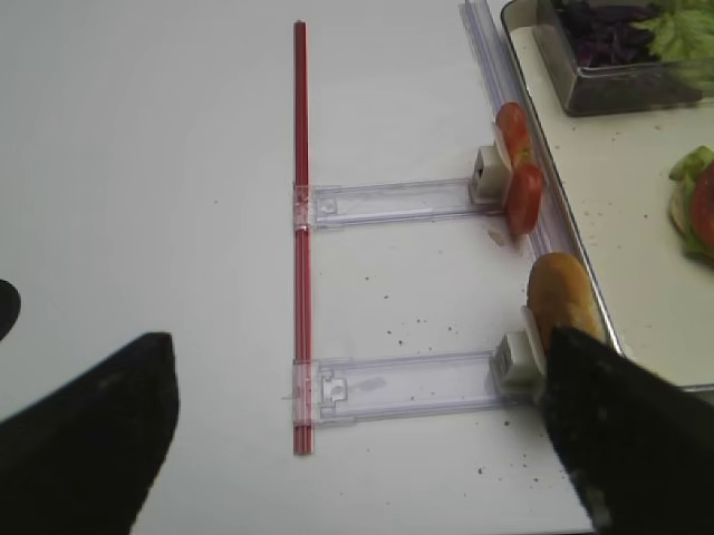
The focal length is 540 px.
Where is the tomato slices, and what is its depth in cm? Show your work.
Location: (519, 169)
Endpoints: (514, 104), (528, 231)
Size in pixels = √((528 − 514)² + (231 − 104)²) = 128 px
Real size ≈ 9.0 cm
Distance from the camera = focal length × real size / size in pixels = 540 × 9.0 / 128 = 38.0 cm
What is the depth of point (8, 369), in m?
0.350
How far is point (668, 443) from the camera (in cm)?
7.8
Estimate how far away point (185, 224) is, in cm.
40.5
